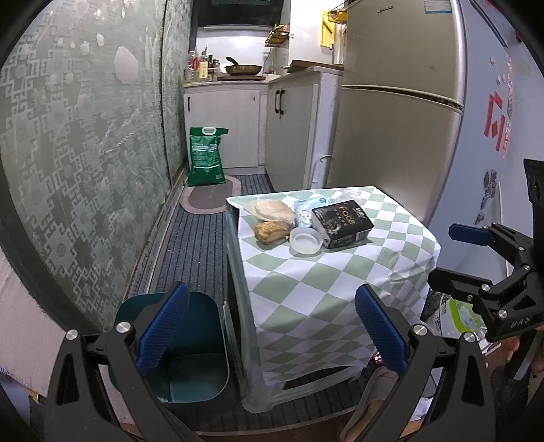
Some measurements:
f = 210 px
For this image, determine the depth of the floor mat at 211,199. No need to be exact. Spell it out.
One hundred twenty-five centimetres.
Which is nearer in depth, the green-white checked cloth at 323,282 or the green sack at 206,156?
The green-white checked cloth.
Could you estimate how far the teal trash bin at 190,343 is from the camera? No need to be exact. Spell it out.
Forty-seven centimetres.
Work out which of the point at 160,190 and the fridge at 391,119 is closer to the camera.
The fridge at 391,119.
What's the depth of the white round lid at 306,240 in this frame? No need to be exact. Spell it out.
Twenty-six centimetres.
